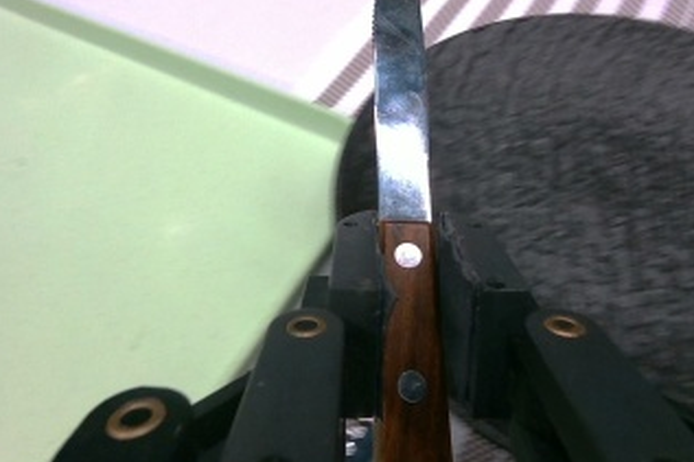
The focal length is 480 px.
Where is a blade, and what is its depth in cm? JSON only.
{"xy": [399, 97], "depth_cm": 11.2}
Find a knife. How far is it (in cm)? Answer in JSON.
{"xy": [412, 458], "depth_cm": 7.9}
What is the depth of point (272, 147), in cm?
22.5
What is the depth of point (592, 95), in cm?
21.8
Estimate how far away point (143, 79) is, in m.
0.26
